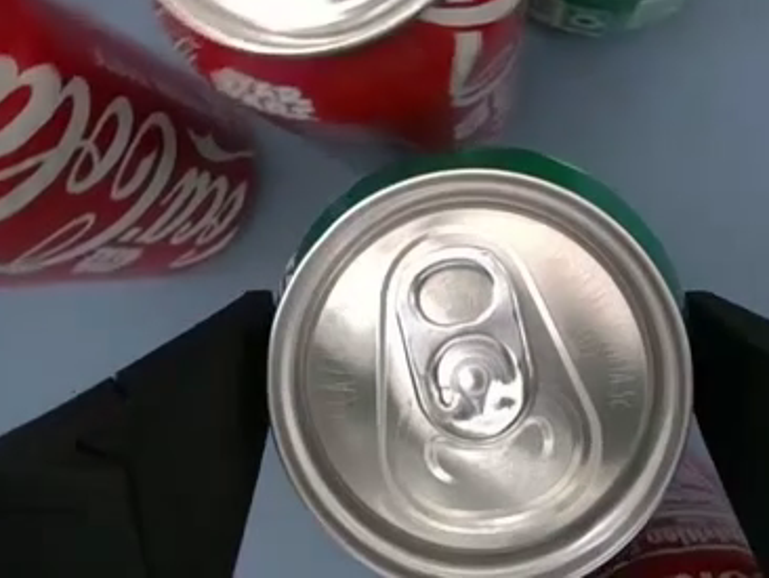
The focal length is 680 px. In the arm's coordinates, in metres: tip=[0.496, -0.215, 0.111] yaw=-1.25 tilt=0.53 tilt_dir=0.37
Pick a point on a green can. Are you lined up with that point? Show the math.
Green can: at (473, 375)
Spot straight below the gripper: (480, 324)
Error right in the image ≈ -0.001 m
Error up in the image ≈ -0.007 m
Image right, in the arm's axes = (cos(yaw), sin(yaw)) = (cos(-1.25), sin(-1.25)) = (0.315, -0.949)
Image up, in the arm's axes = (-sin(yaw), cos(yaw)) = (0.949, 0.315)
Move = error right × image right + error up × image up = -0.001 × (0.315, -0.949) + (-0.007) × (0.949, 0.315) = (-0.007, -0.001) m
New position = tip + move = (0.496, -0.215) + (-0.007, -0.001) = (0.489, -0.216) m
Distance to move = √((-0.007)² + (-0.001)²) = 0.007 m
Lined up (within 0.02 m)? 0.007 < 0.02, so yes
